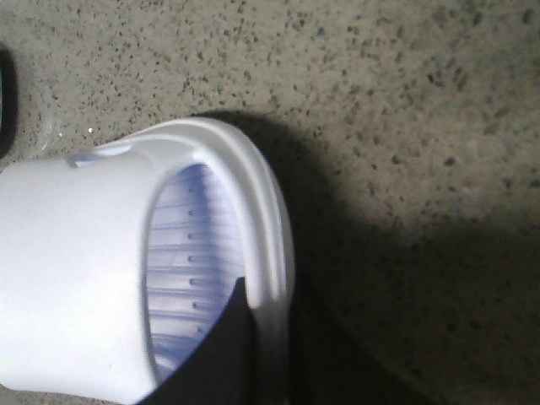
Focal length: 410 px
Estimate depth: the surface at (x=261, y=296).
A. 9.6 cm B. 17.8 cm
A

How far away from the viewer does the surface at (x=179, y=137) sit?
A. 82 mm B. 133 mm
B

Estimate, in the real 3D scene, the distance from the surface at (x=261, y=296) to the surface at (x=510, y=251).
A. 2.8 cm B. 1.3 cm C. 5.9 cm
C

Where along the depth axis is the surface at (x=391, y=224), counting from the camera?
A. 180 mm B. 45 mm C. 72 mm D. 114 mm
D

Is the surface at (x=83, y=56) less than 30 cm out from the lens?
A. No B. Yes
B

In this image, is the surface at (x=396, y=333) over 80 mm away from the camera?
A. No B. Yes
B

